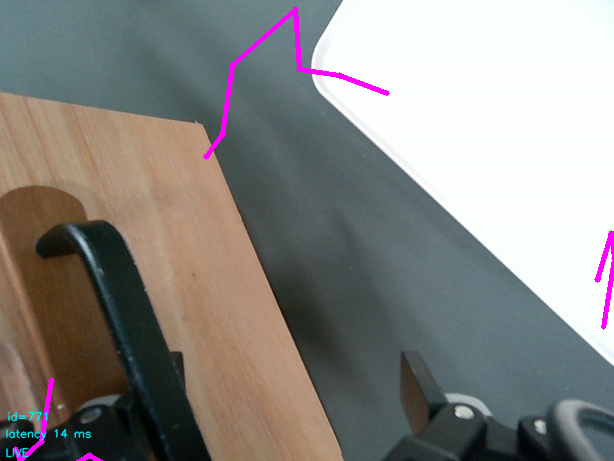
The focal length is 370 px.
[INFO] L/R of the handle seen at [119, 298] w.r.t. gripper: left
